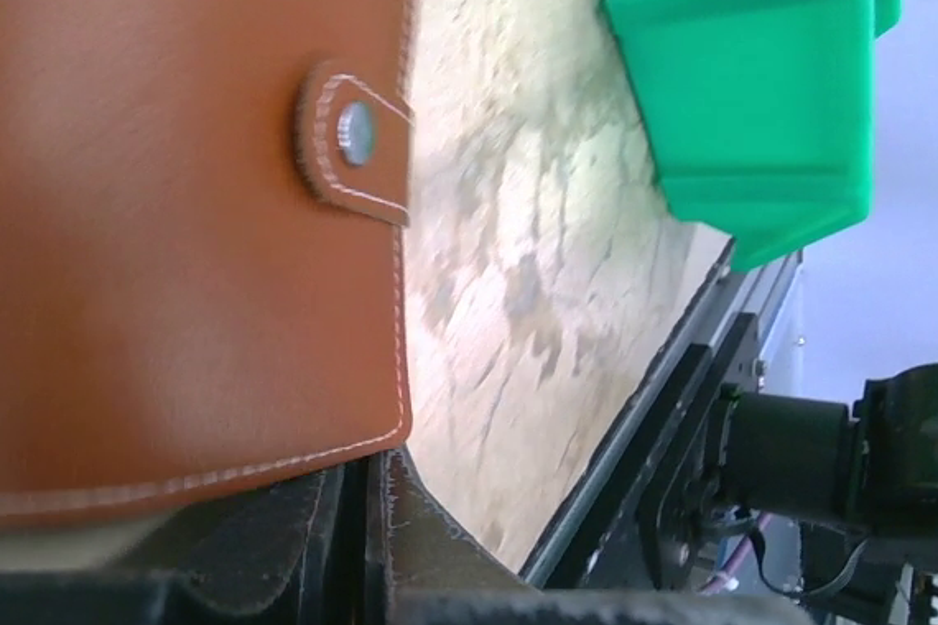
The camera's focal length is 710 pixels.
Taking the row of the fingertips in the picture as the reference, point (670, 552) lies below it.
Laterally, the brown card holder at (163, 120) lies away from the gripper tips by 2 cm to the left.
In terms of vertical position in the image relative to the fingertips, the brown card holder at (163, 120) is further up.
